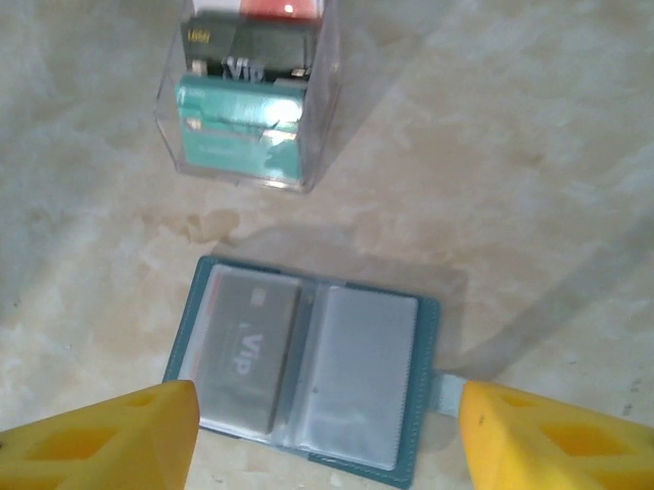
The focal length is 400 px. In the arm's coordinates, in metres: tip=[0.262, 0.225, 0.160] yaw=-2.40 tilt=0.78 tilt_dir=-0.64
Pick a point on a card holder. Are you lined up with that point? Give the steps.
Card holder: pixel (362, 382)
Where the gripper would land, going straight down: (373, 389)
Offset right in the picture ≈ -0.006 m
Offset up in the picture ≈ 0.004 m
Picture right, in the arm's axes = (cos(yaw), sin(yaw)) = (cos(-2.40), sin(-2.40)) = (-0.737, -0.675)
Picture up, in the arm's axes = (-sin(yaw), cos(yaw)) = (0.675, -0.737)
Move = offset right * picture right + offset up * picture up = -0.006 * (-0.737, -0.675) + 0.004 * (0.675, -0.737) = (0.007, 0.001) m
New position = tip + move = (0.262, 0.225) + (0.007, 0.001) = (0.269, 0.226) m
Length of the move = sqrt(0.007^2 + 0.001^2) = 0.007 m
Lined up (within 0.02 m)? 0.007 < 0.02, so yes
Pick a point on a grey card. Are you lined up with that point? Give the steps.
Grey card: pixel (245, 347)
Where the gripper would land, going straight down: (373, 389)
Offset right in the picture ≈ -0.075 m
Offset up in the picture ≈ 0.024 m
Picture right, in the arm's axes = (cos(yaw), sin(yaw)) = (cos(-2.40), sin(-2.40)) = (-0.737, -0.675)
Picture up, in the arm's axes = (-sin(yaw), cos(yaw)) = (0.675, -0.737)
Move = offset right * picture right + offset up * picture up = -0.075 * (-0.737, -0.675) + 0.024 * (0.675, -0.737) = (0.071, 0.033) m
New position = tip + move = (0.262, 0.225) + (0.071, 0.033) = (0.333, 0.258) m
Length of the move = sqrt(0.071^2 + 0.033^2) = 0.078 m
Lined up (within 0.02 m)? 0.078 >= 0.02, so no
